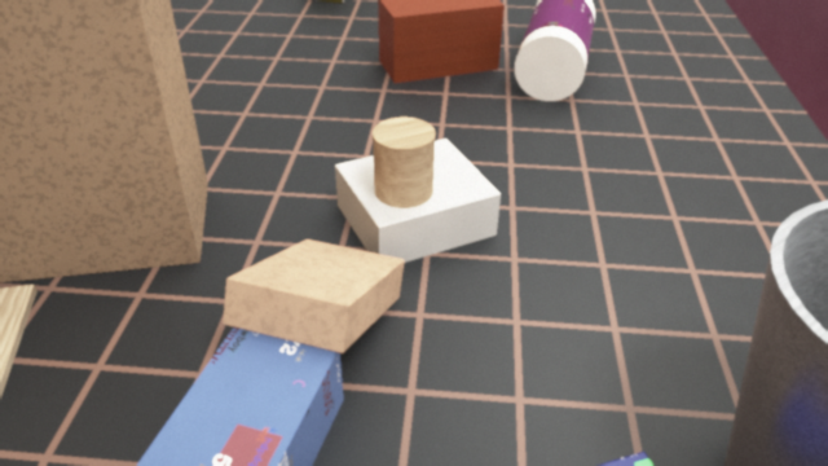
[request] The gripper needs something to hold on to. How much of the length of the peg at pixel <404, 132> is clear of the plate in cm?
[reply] 3.2
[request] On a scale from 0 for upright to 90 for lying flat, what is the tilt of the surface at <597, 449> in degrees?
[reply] 90
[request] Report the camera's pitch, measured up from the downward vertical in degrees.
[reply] 52
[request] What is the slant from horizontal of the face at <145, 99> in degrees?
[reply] 90
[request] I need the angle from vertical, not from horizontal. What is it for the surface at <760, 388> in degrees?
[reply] 8
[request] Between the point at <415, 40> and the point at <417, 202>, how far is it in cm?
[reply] 18.3
